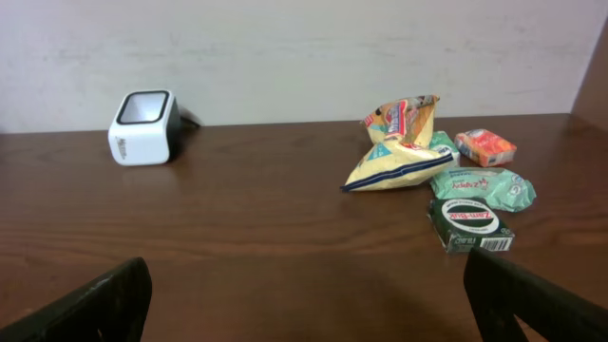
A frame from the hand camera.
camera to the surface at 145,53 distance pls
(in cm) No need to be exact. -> 54 cm.
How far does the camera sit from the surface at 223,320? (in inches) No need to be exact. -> 10 in.
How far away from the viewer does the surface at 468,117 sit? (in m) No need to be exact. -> 0.61 m.
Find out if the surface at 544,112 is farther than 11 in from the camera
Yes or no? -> Yes.
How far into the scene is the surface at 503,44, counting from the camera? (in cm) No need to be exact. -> 56 cm.
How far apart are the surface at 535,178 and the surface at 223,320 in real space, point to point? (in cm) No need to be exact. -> 44 cm.
